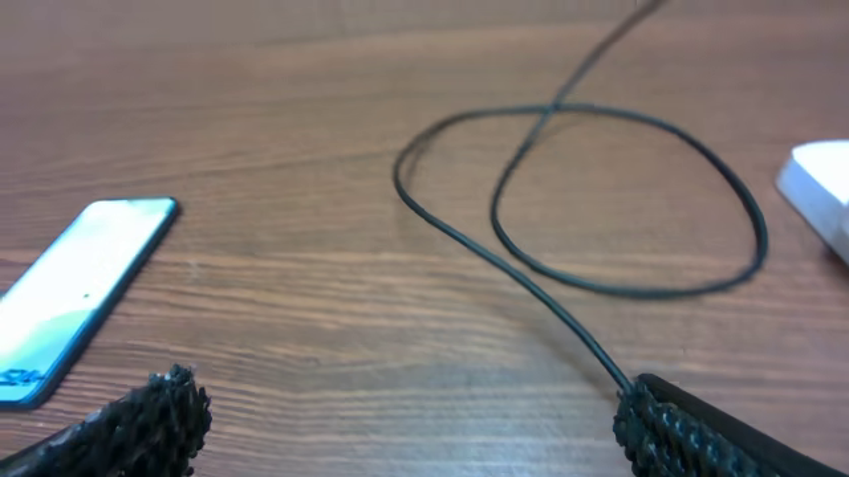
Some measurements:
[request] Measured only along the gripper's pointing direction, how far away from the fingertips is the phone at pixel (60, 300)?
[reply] 148 millimeters
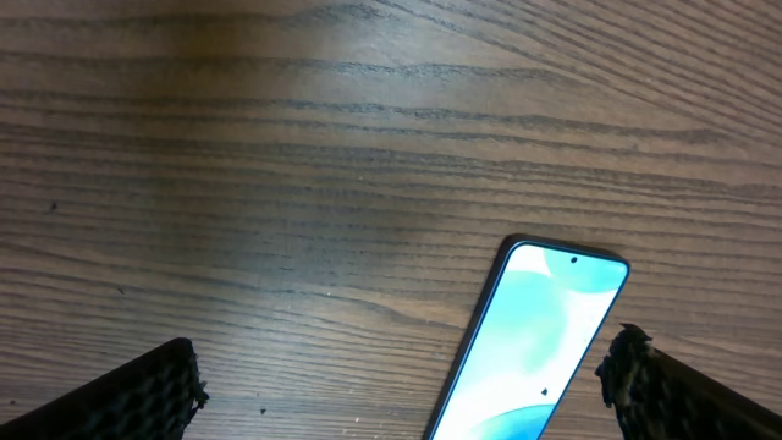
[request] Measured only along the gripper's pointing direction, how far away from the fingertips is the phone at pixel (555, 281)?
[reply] 99 millimeters
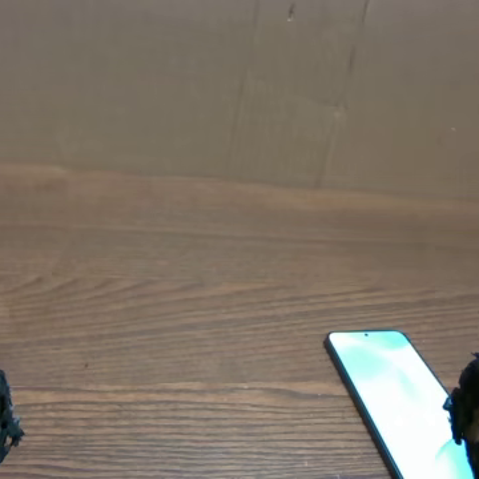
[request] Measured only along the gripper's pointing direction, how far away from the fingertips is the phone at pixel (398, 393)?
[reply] 167 millimeters
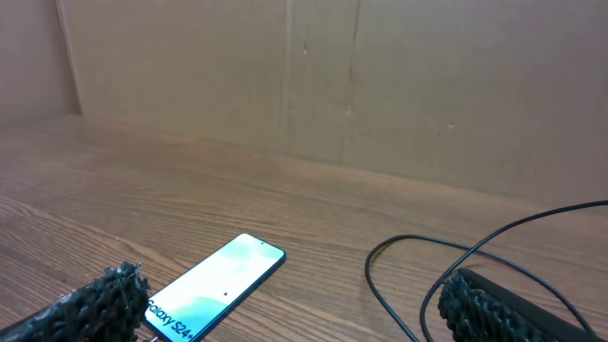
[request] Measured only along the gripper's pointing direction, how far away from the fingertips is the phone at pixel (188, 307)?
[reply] 146 millimeters
